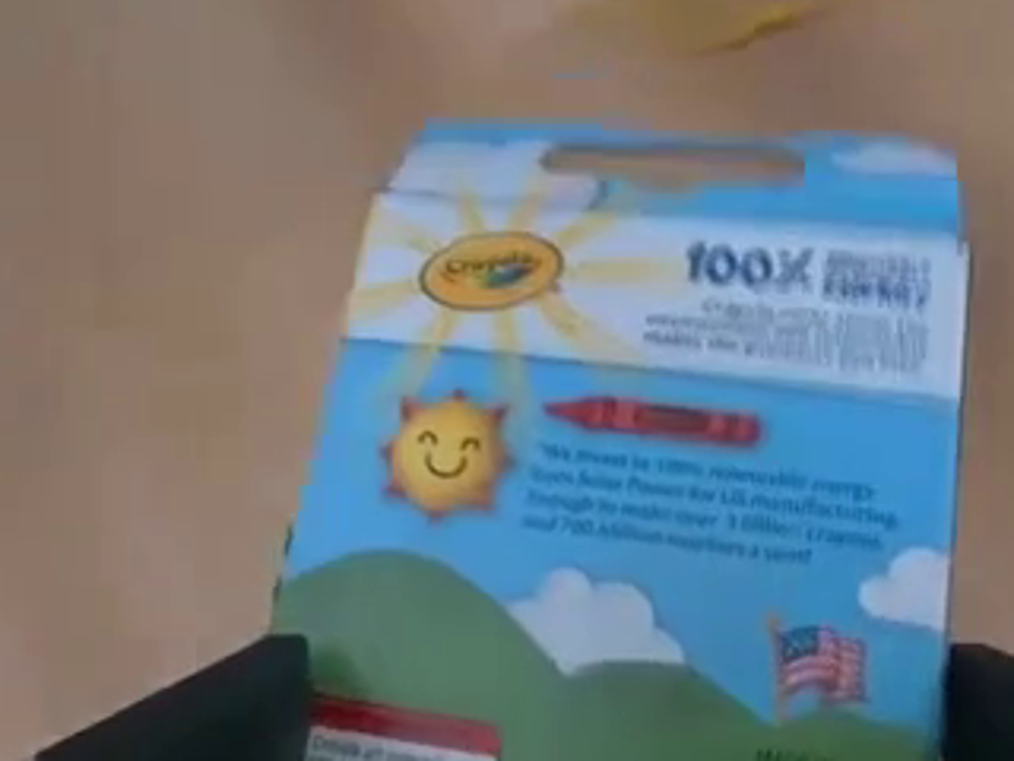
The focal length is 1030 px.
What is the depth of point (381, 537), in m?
0.111
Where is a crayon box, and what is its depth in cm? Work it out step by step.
Pixel: (628, 562)
Endpoints: (284, 579), (945, 620)
Span in pixels = √((945 - 284)² + (620 - 579)²) = 662 px
Physical span ≈ 6.8 cm
Depth = focal length · physical span / span in pixels = 1030 · 6.8 / 662 = 10.6 cm
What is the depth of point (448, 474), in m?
0.112
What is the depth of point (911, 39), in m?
0.154
